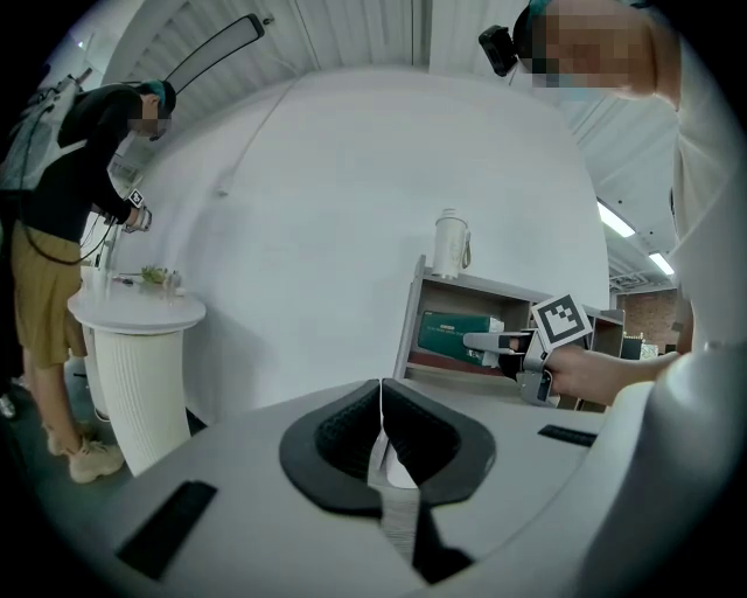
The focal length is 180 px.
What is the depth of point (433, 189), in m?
0.56
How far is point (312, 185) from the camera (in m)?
0.61
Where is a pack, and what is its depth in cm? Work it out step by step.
Position in the image: (452, 336)
Endpoints: (448, 357), (457, 313)
Apparent size = sqrt((457 - 448)^2 + (357 - 313)^2) = 45 px
True size: about 8.3 cm
Depth = focal length * true size / apparent size = 180 * 8.3 / 45 = 33.2 cm
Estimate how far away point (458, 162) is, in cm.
56.2
